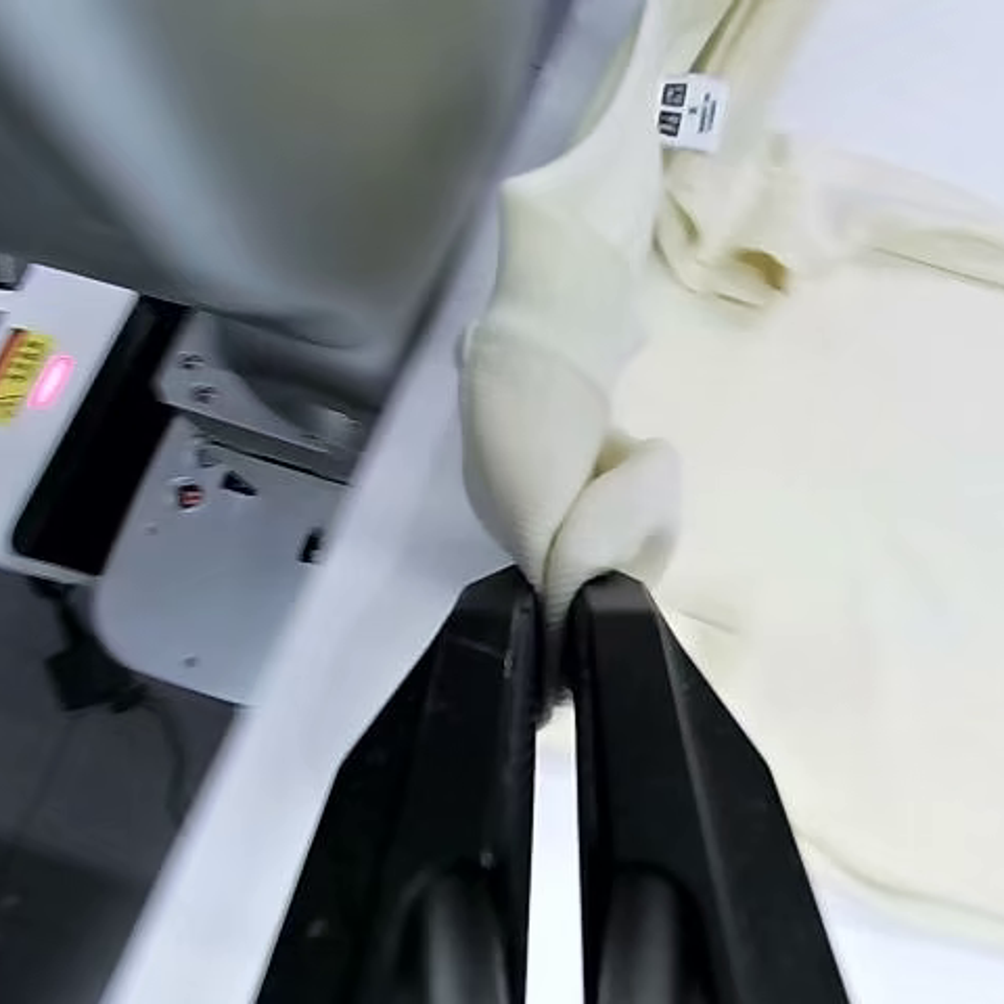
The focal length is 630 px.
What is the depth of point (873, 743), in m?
0.206
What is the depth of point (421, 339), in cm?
22.6
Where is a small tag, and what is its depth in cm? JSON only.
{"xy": [689, 101], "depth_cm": 22.7}
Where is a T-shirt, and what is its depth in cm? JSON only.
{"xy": [582, 492], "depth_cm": 9.1}
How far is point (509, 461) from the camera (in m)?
0.088
